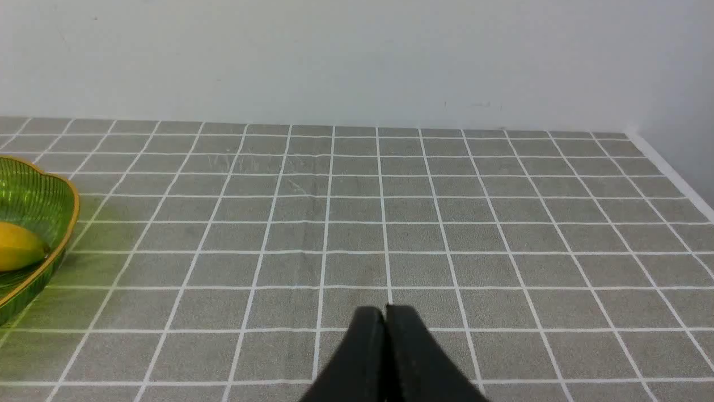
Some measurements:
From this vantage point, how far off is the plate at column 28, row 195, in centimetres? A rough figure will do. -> 43 centimetres
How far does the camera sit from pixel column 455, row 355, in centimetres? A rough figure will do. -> 33 centimetres
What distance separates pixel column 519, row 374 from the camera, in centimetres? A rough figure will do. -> 32 centimetres
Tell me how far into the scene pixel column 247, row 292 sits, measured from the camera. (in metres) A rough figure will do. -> 0.37 metres
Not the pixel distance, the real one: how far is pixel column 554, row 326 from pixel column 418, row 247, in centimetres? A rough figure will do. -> 12 centimetres
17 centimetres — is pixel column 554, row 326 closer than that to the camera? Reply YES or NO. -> NO
